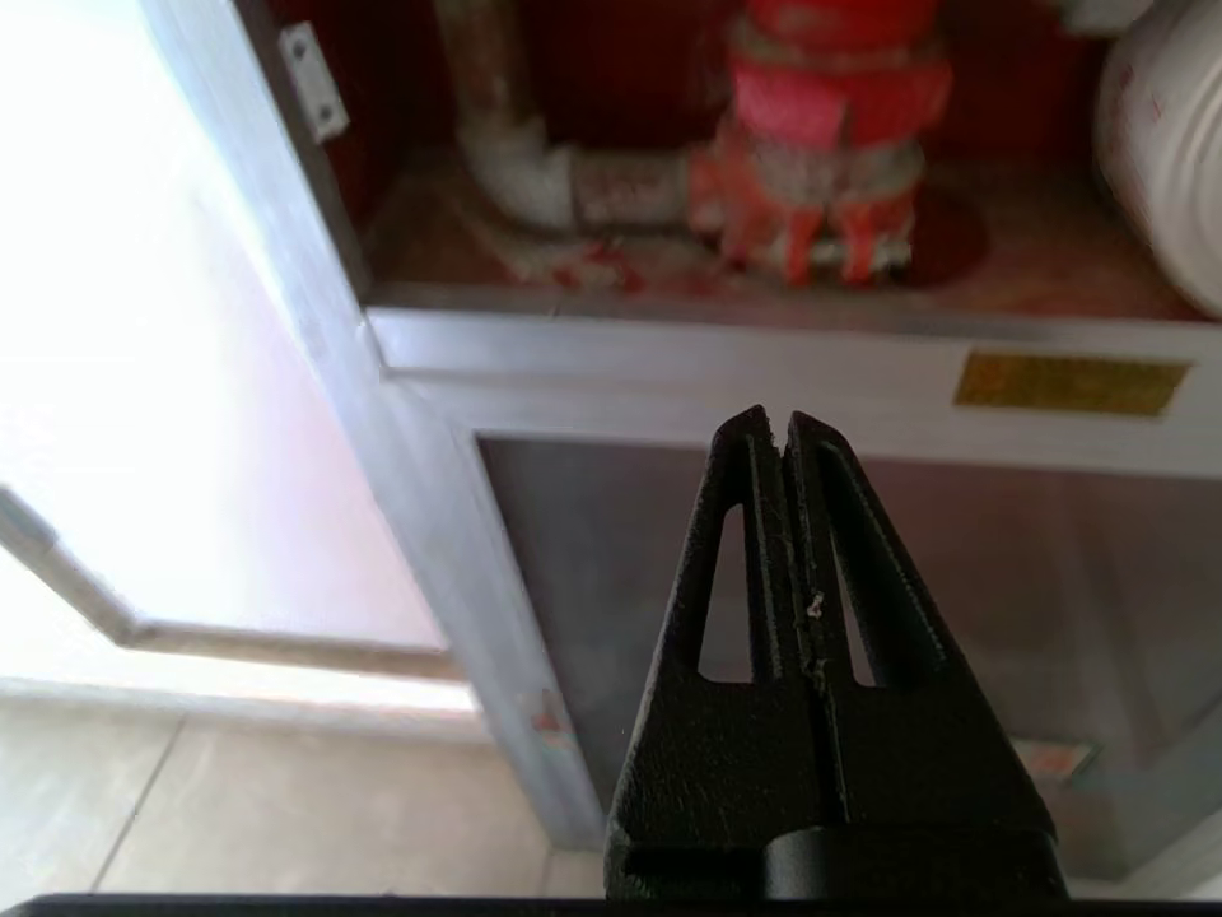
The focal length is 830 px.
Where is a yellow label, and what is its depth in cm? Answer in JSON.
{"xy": [1013, 380], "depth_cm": 35.4}
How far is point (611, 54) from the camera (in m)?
0.422
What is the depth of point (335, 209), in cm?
34.0
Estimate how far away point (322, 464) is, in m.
0.814
